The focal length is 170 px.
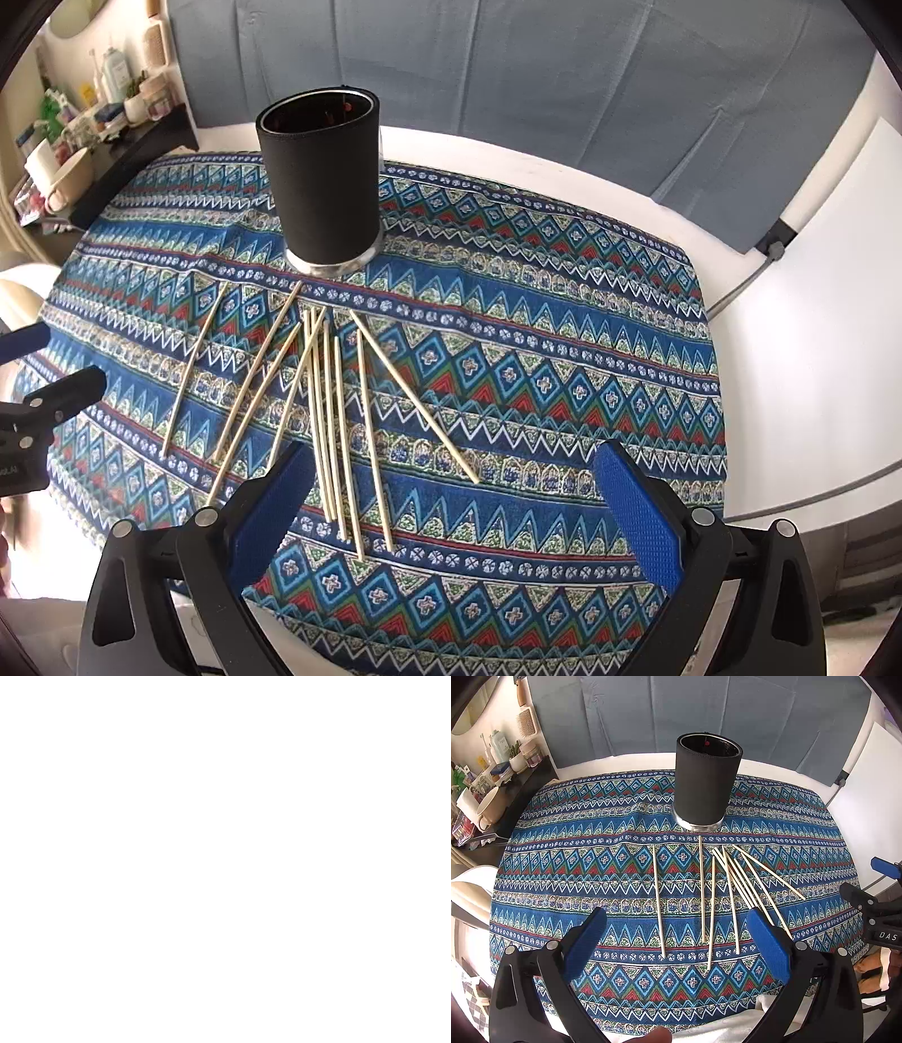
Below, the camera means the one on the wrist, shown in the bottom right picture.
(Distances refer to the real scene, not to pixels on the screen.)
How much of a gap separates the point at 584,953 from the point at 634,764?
0.579 meters

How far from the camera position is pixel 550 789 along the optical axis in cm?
40.0

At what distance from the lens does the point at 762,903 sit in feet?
0.892

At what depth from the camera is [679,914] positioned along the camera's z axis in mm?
263

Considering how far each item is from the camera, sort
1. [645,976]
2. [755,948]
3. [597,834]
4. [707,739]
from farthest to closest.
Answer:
[597,834] → [707,739] → [755,948] → [645,976]

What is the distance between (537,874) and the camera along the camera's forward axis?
0.279m

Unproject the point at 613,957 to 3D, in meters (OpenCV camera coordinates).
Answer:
(-0.097, 0.149, 0.224)

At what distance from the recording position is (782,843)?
0.340 meters

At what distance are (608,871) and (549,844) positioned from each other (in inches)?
6.83

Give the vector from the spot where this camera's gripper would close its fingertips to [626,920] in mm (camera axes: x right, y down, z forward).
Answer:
(-77, 60, 124)

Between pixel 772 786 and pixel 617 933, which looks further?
pixel 772 786

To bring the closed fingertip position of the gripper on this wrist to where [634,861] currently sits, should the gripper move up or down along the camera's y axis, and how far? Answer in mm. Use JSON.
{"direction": "up", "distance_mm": 31}

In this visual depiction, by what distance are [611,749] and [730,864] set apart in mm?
504

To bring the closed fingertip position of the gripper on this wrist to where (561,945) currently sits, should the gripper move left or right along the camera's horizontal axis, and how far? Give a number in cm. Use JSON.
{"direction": "left", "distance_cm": 5.7}

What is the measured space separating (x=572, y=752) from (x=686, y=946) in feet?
2.138

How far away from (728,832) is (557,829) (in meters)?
0.387

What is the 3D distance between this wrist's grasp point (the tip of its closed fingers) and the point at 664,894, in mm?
150

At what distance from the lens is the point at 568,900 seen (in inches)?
10.26

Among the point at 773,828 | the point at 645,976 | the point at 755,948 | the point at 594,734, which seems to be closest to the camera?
the point at 645,976

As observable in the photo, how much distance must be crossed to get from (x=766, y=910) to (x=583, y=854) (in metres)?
0.355

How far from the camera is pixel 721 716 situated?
363 mm

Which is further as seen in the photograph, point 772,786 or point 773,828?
point 772,786

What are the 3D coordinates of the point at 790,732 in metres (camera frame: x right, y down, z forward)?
(0.379, -0.421, 0.359)

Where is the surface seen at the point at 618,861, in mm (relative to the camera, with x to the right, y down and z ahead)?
(-101, 1, 300)

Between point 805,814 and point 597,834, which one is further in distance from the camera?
point 805,814

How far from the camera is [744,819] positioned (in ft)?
1.200

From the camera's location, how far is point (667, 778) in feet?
1.355
